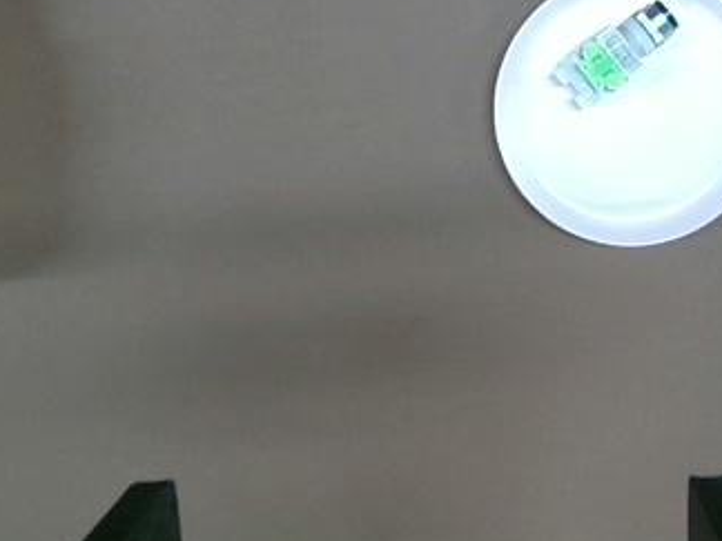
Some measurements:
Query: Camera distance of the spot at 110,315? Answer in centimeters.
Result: 66.0 cm.
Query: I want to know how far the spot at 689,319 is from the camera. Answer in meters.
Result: Roughly 0.587 m.
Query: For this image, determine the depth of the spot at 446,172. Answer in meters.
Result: 0.593 m or so.
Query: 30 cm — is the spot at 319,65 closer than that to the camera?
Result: no
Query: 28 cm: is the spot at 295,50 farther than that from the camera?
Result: yes
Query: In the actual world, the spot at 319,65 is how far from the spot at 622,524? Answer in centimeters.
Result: Straight line: 39.6 cm.
